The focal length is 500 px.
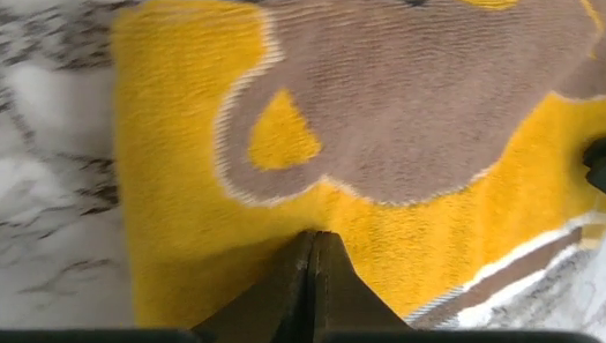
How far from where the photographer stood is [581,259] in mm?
297

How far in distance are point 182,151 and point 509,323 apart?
222 millimetres

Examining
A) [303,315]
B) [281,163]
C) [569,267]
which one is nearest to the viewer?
[303,315]

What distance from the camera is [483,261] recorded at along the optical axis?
0.651 ft

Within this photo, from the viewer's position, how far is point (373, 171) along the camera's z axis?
0.495 feet

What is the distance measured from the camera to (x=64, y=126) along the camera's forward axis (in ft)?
0.369

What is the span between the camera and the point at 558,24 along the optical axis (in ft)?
0.561

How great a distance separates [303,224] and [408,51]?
57mm

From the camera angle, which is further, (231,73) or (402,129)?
(402,129)

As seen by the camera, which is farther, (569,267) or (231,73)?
(569,267)

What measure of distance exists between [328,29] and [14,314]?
0.324ft

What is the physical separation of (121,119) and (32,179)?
2.4 cm

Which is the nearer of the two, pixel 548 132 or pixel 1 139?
pixel 1 139

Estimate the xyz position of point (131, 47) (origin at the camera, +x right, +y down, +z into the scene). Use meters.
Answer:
(-0.035, -0.025, 0.105)

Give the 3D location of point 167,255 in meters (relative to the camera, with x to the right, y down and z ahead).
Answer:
(-0.032, 0.020, 0.120)

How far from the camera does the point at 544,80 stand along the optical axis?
181mm

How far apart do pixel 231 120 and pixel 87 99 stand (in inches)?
1.24

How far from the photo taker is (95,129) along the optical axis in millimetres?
116

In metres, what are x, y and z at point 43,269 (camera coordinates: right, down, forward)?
(-0.059, 0.022, 0.118)

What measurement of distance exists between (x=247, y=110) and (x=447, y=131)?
0.075 meters

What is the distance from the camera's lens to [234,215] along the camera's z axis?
12.5cm

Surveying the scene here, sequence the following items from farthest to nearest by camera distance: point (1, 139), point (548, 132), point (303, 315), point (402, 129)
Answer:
point (548, 132) > point (402, 129) > point (1, 139) > point (303, 315)

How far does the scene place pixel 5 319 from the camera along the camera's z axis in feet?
0.380
